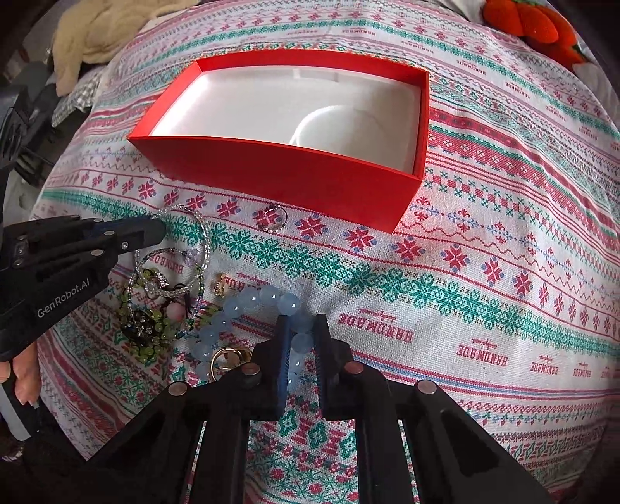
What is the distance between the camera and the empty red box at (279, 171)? Approx. 11.0 cm.
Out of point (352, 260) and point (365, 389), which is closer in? Point (365, 389).
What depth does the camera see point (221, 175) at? Approx. 13.4 cm.
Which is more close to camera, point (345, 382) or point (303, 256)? Point (345, 382).
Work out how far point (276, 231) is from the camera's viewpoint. Approx. 13.8 cm.
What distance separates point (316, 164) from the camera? Approx. 9.4 cm.
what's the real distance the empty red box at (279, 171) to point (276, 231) Approx. 3.9 cm.
